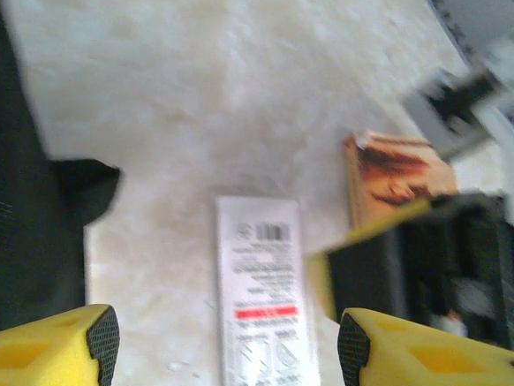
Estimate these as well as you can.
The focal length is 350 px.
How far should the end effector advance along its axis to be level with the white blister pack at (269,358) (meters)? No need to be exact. Approximately 0.12 m
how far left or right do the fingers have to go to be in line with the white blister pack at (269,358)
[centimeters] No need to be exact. Right 3 cm
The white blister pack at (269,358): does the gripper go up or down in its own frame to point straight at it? Down
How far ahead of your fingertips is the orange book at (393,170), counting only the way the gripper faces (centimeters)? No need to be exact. Approximately 24 cm
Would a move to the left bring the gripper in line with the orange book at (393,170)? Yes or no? No
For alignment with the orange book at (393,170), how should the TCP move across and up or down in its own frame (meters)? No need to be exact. Right 0.16 m; down 0.05 m
